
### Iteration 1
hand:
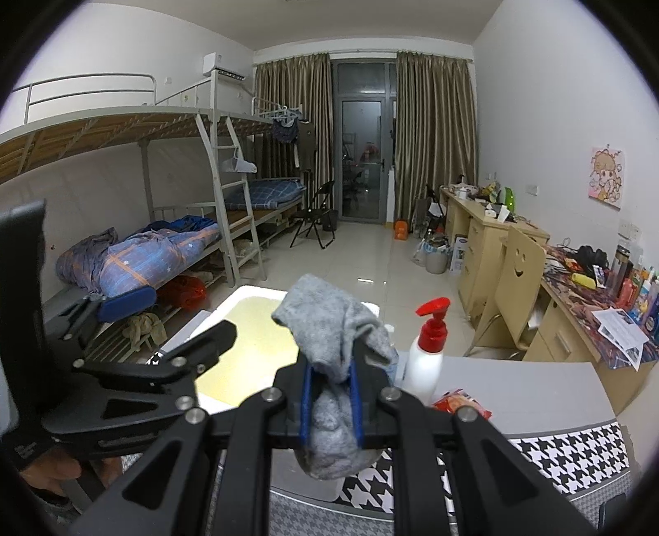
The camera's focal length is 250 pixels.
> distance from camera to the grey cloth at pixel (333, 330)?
About 106 mm.
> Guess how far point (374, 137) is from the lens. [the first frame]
About 3237 mm.

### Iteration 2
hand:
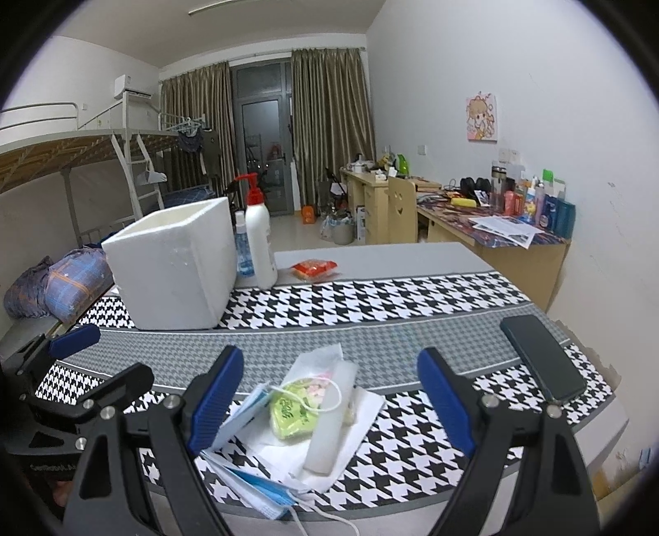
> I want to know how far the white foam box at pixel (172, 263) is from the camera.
About 284 mm.
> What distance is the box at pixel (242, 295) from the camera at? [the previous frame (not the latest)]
About 289 mm.
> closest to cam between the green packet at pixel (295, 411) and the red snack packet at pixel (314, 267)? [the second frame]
The green packet.

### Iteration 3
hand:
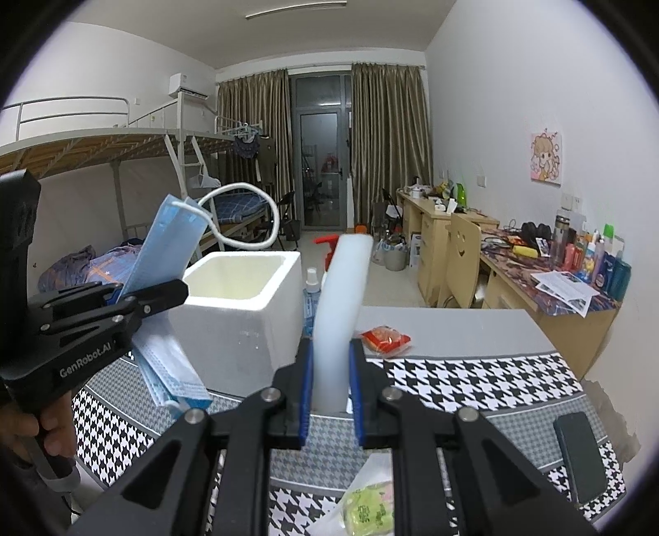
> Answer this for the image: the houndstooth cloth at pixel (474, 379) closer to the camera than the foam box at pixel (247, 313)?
No.
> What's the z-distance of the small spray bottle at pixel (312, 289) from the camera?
About 435 mm.
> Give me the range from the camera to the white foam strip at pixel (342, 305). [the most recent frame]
About 126 mm.
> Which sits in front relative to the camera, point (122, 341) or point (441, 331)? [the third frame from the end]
Point (441, 331).

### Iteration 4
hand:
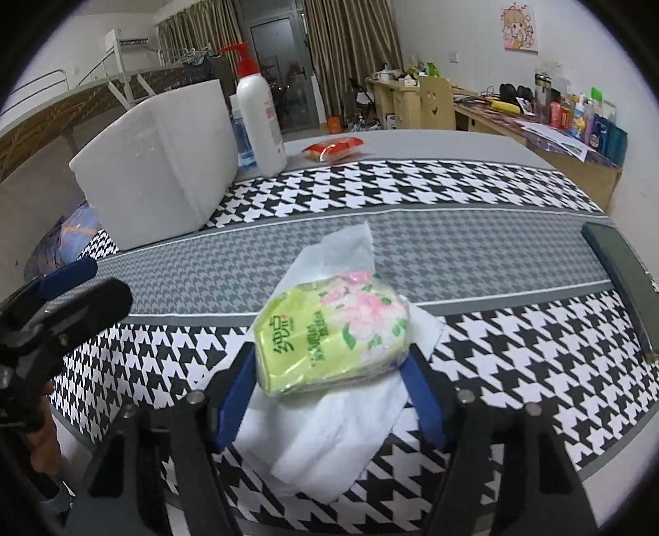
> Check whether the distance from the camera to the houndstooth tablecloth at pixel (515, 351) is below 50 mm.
No.
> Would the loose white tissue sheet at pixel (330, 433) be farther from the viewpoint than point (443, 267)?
No.
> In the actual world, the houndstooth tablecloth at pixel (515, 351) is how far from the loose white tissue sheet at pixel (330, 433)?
About 110 mm.

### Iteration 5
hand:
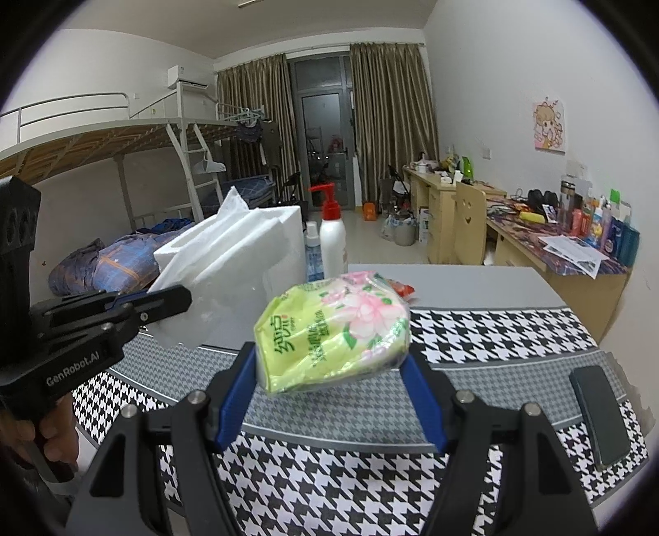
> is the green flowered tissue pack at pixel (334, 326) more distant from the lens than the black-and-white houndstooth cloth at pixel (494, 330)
No.
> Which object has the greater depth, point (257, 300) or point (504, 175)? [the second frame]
Point (504, 175).
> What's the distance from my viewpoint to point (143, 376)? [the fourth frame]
About 136 mm.

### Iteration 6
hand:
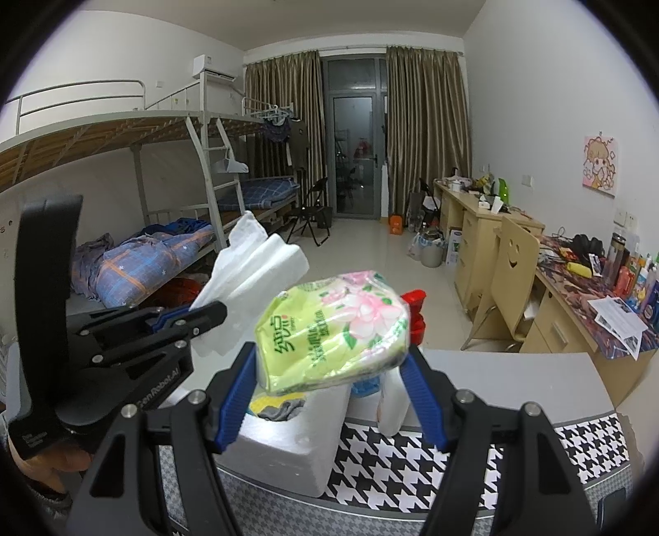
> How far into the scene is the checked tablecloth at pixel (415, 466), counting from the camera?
About 233 mm.
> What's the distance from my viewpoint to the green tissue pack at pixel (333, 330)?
About 109 mm.
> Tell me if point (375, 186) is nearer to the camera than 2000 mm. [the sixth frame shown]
No.
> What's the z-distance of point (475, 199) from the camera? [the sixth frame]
About 1873 mm.
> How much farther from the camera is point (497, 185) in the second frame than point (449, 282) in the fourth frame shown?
775 mm.
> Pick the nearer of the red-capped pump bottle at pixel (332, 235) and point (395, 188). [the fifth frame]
The red-capped pump bottle at pixel (332, 235).
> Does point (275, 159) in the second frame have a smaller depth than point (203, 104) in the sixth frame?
No.
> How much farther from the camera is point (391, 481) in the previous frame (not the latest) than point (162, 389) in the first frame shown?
84 mm.
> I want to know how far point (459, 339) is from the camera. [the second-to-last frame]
About 323 mm.
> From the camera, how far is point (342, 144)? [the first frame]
About 3395 mm.
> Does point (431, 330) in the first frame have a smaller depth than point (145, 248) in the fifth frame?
Yes.
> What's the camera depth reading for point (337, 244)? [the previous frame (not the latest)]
About 360 mm.
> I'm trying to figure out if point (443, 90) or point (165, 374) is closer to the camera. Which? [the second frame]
Point (165, 374).
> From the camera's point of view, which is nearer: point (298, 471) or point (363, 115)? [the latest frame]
Point (298, 471).
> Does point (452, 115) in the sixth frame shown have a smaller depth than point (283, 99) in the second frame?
Yes.
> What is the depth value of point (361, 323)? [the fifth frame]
About 110 mm.
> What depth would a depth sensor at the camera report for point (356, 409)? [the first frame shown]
About 74 mm.
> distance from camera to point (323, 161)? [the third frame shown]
About 3619 mm.
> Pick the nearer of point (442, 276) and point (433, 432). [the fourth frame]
Point (433, 432).
